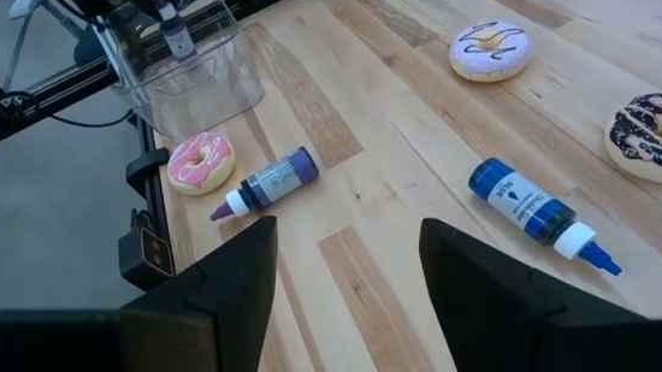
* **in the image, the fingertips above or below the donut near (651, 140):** below
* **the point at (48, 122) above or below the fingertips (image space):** above
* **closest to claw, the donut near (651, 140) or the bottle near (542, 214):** bottle
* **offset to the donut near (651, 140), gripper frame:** 10.1 inches right / 1.2 inches down / 7.8 inches forward
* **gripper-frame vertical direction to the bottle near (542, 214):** down
